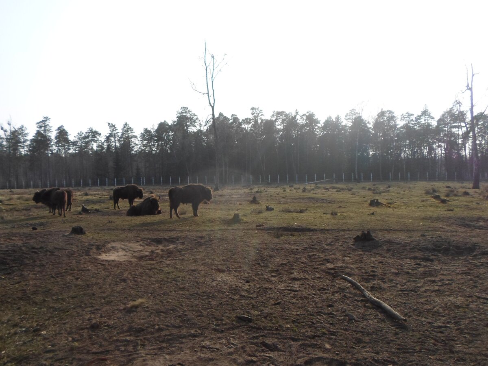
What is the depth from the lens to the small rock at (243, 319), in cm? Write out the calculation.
Edges: (235, 316), (252, 320)
True size parallel to the image plane ≈ 27.5 cm
Size in the image = √((252 − 235)² + (320 − 316)²) = 17 px
Focal length ≈ 330 px
Depth = focal length × true size / size in the image = 330 × 27.5 / 17 = 533.8 cm
